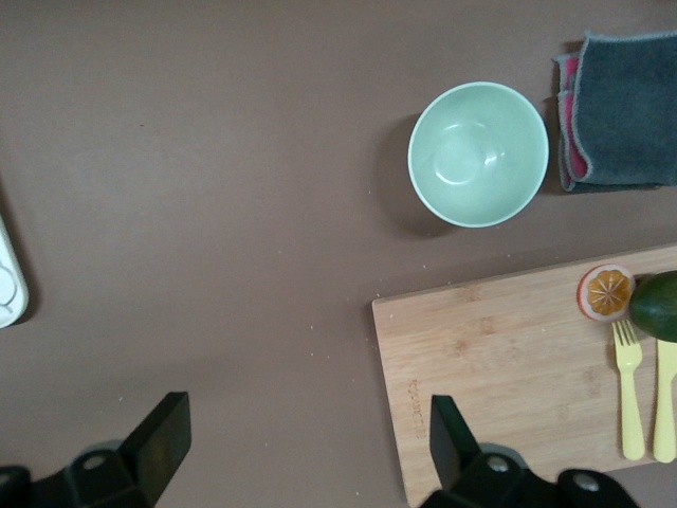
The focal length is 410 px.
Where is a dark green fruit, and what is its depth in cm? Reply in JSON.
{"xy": [654, 296], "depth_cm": 36.7}
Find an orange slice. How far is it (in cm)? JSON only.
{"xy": [607, 286], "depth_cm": 40.1}
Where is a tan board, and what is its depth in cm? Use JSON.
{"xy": [506, 344], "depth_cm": 41.3}
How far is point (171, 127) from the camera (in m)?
0.384
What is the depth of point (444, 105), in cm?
35.1
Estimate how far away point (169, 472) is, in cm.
13.2
